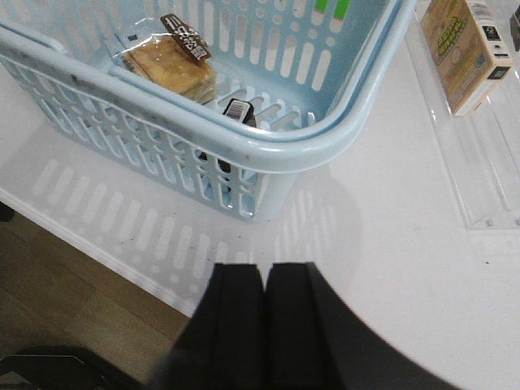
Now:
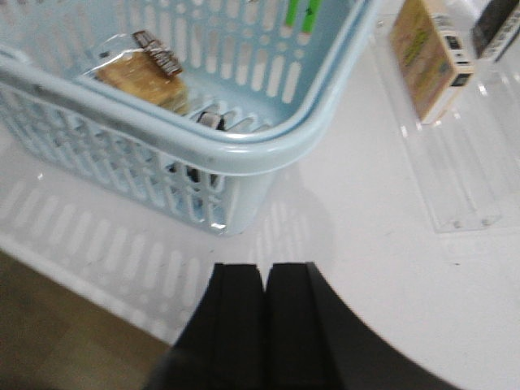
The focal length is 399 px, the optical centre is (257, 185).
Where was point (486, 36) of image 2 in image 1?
out of view
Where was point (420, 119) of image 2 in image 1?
[453, 111]
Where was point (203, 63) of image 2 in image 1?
[231, 47]
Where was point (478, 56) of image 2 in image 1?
[517, 48]
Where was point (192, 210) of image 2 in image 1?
[221, 198]
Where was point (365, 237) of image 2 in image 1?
[389, 230]
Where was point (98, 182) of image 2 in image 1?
[128, 165]
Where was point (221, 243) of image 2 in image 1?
[249, 229]
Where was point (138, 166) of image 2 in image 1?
[170, 154]
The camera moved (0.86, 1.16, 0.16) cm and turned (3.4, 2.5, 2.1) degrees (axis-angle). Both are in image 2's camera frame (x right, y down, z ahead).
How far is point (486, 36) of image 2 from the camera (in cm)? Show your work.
Match in image 1: out of view, so can't triangulate
Estimated depth ~ 42.7 cm
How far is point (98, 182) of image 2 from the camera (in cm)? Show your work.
Match in image 1: (128, 165)
Lens distortion: small
Corrected for the turn = (128, 165) rotated by (-3.4, -2.5, -2.1) degrees = (108, 194)
Parallax in y = 194 - 182 = 12 px
Pixels from centre = 194 - 185 = 9 px
Depth = (focal length * move down - pixels from centre * move ahead) / parallax = (399 * 1.16 - 9 * 0.16) / 12 = (462.84 - 1.44) / 12 = 461.4 / 12 = 38.4 cm
